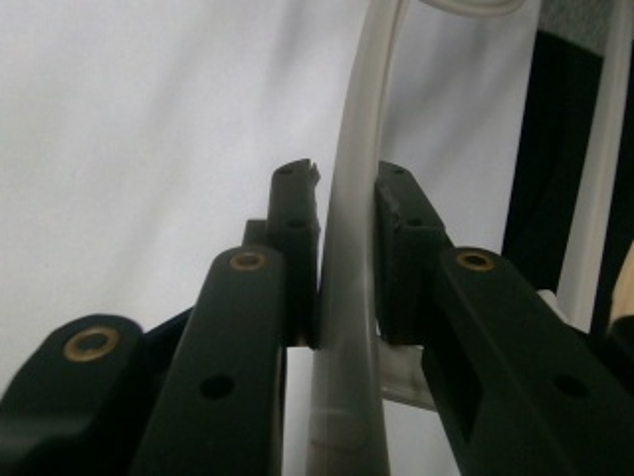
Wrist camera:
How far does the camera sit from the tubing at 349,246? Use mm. ~89 millimetres
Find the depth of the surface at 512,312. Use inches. ~2.6 inches
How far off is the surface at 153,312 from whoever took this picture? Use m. ~0.201 metres
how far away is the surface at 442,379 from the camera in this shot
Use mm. ~78 millimetres
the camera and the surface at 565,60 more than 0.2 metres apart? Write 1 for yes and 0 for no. 1
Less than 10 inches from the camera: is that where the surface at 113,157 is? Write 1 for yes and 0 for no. 1
